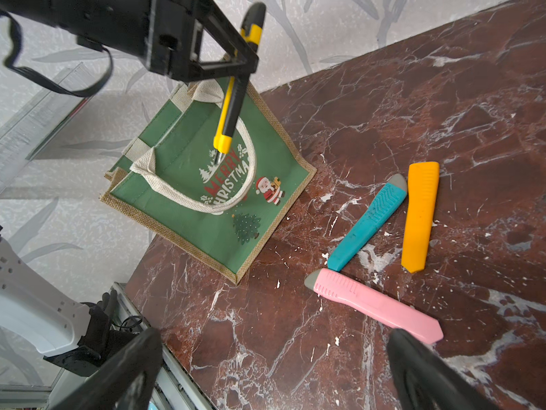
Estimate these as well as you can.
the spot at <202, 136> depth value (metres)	0.320
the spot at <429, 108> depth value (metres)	0.367
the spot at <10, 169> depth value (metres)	0.515
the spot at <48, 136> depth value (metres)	0.518
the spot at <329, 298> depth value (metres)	0.299
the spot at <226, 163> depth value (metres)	0.362
